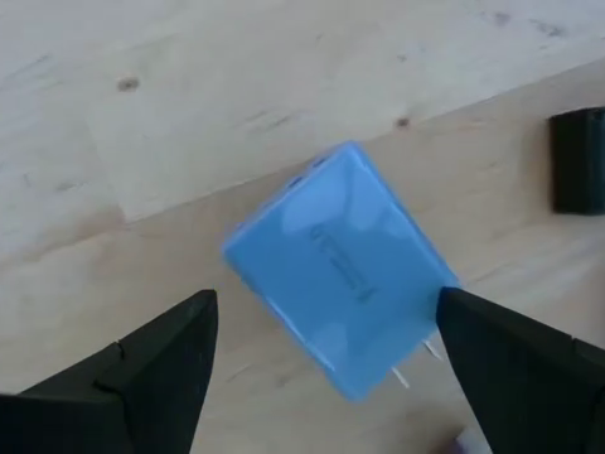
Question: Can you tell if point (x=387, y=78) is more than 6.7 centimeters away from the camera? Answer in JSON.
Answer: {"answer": true}

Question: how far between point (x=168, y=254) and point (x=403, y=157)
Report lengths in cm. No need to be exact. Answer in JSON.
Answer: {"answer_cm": 8}

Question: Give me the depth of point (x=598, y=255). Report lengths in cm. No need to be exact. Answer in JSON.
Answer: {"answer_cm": 13}

